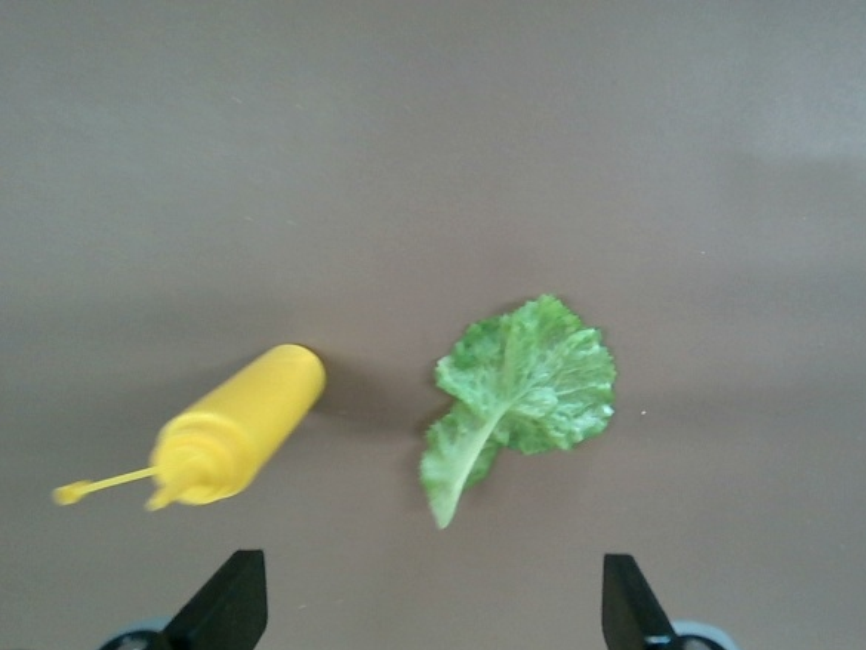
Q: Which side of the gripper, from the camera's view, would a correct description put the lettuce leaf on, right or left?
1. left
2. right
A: 2. right
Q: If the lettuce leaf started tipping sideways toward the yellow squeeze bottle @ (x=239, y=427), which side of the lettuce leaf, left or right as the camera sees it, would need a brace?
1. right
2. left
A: 2. left
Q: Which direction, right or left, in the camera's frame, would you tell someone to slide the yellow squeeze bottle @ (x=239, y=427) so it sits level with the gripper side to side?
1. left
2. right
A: 2. right
